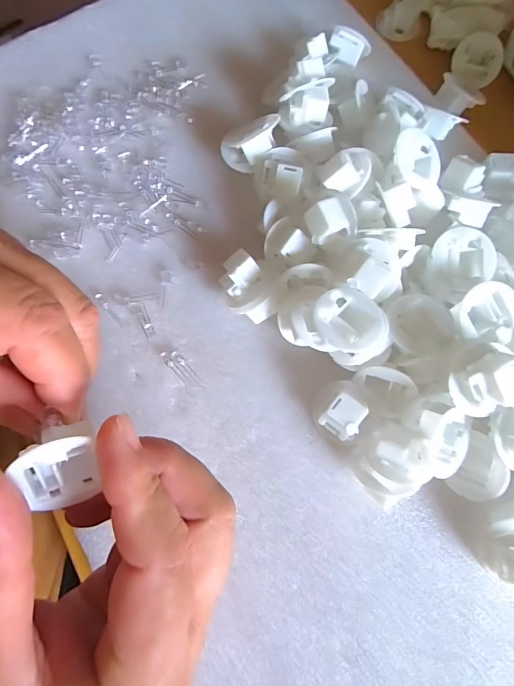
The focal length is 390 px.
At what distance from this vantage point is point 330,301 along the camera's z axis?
189 mm

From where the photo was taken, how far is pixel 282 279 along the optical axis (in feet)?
0.688

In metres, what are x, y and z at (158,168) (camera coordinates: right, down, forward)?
(-0.063, -0.111, 0.251)

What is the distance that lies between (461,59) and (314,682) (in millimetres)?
382

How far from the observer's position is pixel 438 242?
208 mm

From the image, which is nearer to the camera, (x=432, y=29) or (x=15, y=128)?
(x=15, y=128)

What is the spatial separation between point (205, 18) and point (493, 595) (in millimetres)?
399

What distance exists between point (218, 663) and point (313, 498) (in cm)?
8.7

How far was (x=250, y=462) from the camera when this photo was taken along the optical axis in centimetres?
20.8

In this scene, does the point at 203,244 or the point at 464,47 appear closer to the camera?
the point at 203,244

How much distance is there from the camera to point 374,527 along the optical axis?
20.0 centimetres

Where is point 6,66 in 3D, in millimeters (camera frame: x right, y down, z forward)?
(-173, -191, 273)

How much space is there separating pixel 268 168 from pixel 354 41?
0.374 ft

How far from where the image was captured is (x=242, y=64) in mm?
274

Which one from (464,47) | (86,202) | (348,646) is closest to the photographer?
(348,646)

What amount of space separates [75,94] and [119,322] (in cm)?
16.6

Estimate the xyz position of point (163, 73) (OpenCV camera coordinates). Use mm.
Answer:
(-64, -184, 270)

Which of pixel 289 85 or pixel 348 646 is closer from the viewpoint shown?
pixel 348 646

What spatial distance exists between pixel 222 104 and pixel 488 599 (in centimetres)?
32.2

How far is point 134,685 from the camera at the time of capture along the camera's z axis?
0.101 m

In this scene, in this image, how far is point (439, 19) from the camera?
28.1 centimetres

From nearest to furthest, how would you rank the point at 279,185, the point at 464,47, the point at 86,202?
the point at 279,185 < the point at 86,202 < the point at 464,47

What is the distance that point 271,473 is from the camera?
0.675ft
